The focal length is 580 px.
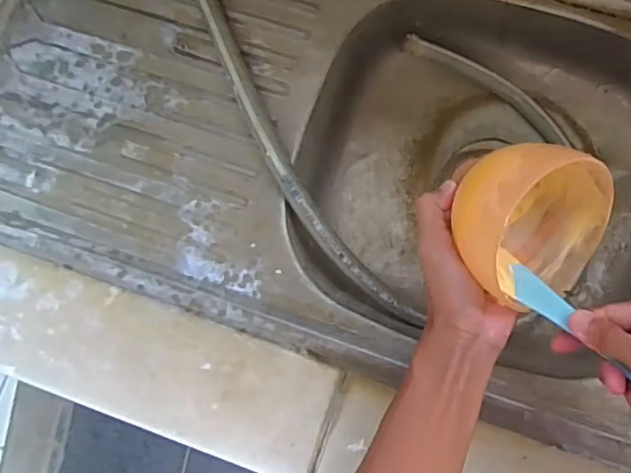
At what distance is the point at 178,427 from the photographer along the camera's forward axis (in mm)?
539

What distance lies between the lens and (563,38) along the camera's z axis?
0.536m

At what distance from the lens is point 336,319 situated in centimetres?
51.2

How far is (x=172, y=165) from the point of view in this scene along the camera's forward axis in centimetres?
55.8

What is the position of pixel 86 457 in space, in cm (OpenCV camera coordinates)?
(-50.6, 50.2, 149.1)

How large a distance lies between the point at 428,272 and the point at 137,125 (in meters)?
0.326

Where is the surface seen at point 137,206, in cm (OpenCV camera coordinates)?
(-15.5, -3.0, 56.2)

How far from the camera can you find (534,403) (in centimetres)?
46.0

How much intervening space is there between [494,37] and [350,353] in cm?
35.0

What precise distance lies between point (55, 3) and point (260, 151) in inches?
10.19

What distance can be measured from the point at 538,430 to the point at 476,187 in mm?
234

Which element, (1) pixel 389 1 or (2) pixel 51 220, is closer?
(1) pixel 389 1

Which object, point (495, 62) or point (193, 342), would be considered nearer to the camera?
point (193, 342)

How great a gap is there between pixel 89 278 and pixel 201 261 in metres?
0.099

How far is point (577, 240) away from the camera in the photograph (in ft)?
1.338

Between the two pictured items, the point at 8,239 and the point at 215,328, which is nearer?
the point at 215,328

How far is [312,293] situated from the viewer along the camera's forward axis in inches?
20.44

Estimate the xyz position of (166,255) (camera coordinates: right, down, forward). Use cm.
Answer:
(-12.7, 1.5, 55.3)

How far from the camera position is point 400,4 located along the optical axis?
0.536 meters

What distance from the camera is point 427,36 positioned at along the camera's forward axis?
59.1 cm

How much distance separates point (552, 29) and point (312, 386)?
1.346ft
